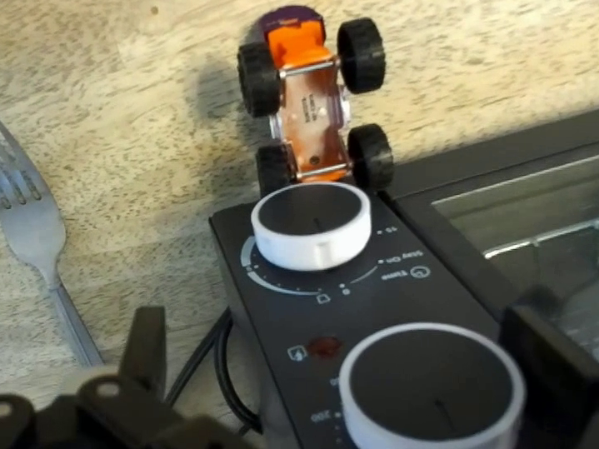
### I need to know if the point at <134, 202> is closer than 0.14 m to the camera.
no

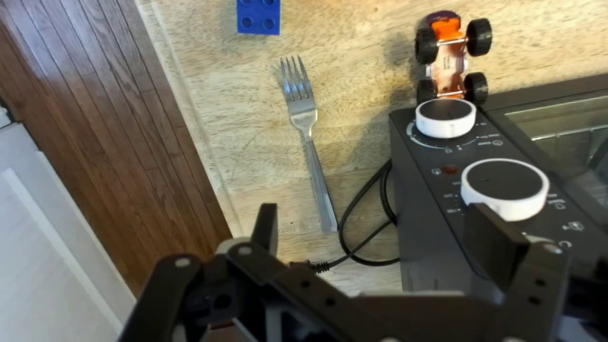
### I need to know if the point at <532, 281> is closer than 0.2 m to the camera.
yes

